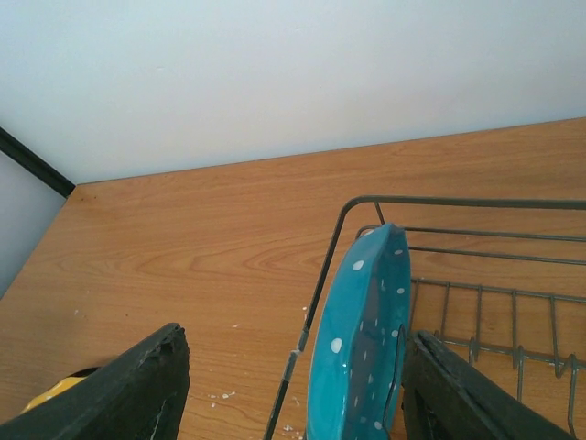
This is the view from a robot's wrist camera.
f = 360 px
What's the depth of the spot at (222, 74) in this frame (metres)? About 0.495 metres.
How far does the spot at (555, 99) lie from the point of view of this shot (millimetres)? The depth is 425 millimetres.
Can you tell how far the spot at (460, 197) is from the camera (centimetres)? Roughly 43.2 centimetres.
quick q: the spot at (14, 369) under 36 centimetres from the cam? Nope.
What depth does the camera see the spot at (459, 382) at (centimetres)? Looks like 6.5 centimetres.
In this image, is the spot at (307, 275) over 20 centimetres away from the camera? Yep.
